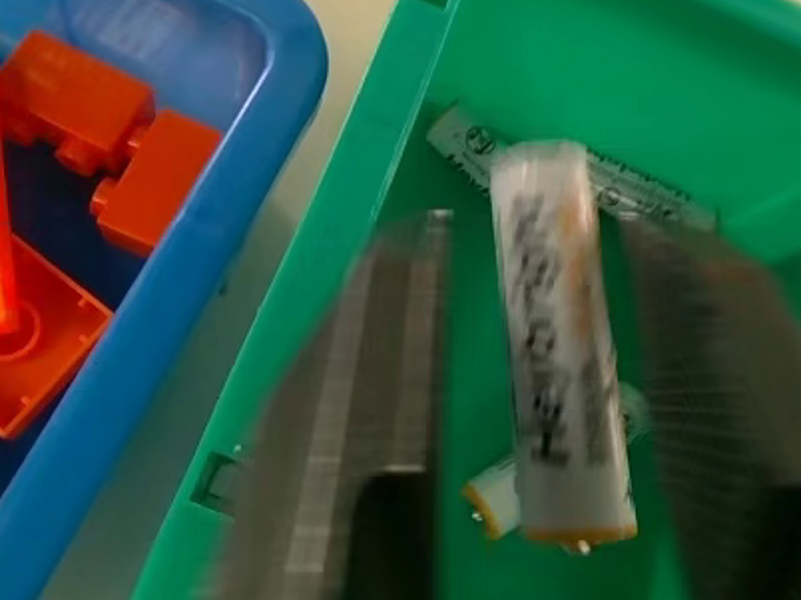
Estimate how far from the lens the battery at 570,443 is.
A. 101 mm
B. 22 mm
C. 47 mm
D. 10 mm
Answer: A
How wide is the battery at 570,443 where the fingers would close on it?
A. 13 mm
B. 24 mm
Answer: A
